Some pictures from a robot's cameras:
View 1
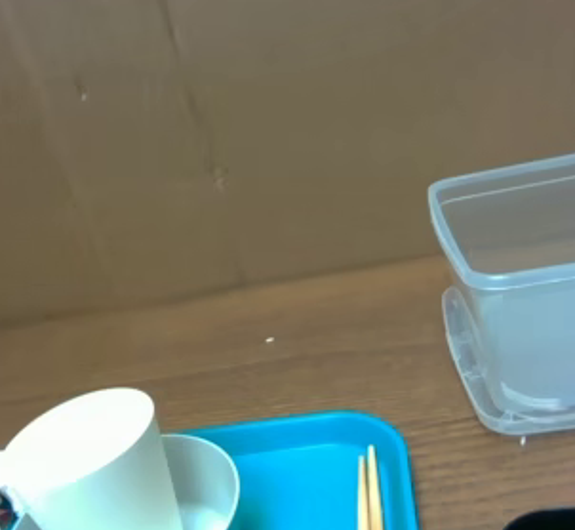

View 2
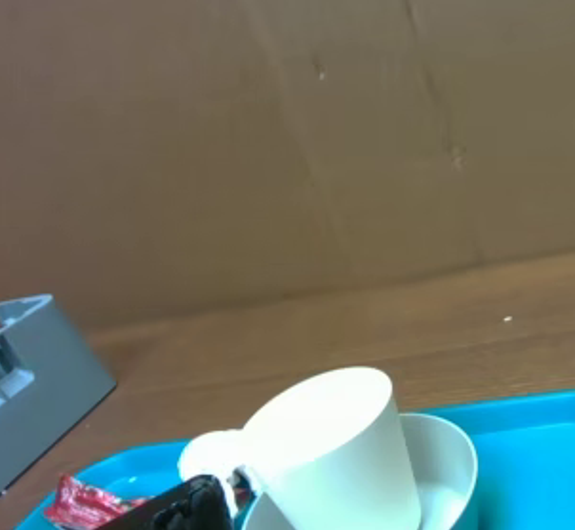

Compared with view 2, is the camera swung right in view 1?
yes
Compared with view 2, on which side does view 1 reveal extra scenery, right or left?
right
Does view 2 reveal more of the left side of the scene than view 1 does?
yes
